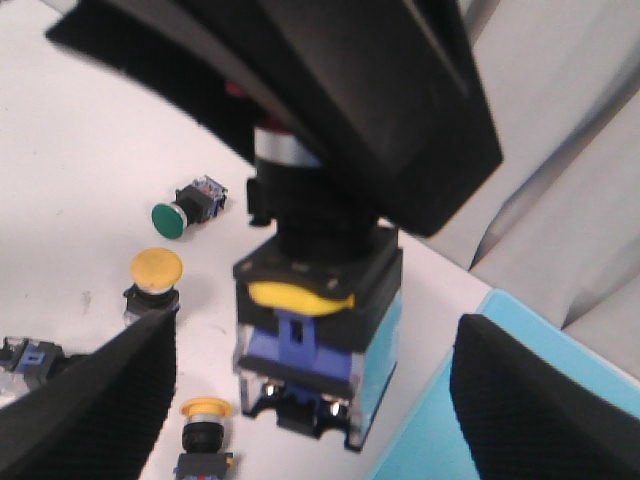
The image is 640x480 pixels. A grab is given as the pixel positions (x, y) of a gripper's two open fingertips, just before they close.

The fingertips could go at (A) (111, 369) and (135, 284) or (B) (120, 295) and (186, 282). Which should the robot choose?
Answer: B

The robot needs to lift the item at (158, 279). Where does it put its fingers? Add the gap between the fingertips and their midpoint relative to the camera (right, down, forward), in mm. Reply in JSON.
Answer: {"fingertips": [[115, 285], [193, 289]], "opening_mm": 59, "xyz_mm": [-129, 47, 396]}

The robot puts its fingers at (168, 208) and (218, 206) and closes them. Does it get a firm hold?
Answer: No

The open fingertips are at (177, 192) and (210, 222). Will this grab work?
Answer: Yes

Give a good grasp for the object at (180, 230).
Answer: [[167, 195], [211, 225]]

